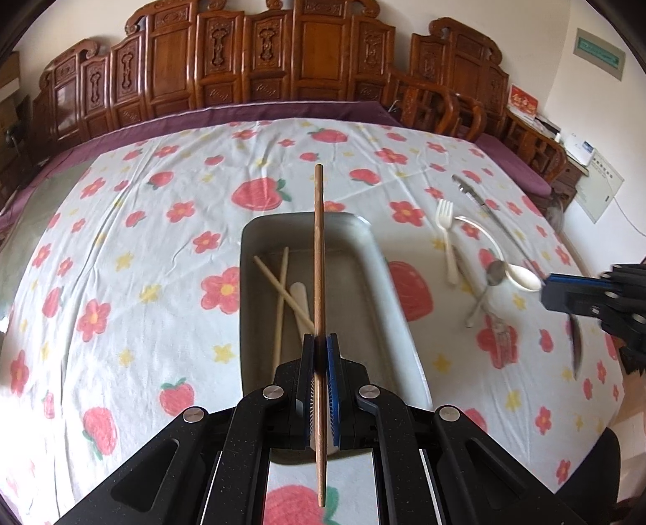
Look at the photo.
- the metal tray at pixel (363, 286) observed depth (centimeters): 26.3
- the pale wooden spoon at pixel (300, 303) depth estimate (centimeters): 23.0
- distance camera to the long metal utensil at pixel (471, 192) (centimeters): 43.0
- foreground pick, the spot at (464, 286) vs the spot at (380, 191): spot at (464, 286)
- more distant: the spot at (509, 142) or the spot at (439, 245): spot at (509, 142)
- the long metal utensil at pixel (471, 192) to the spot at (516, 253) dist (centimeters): 15.5
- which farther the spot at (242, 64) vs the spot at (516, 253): spot at (242, 64)
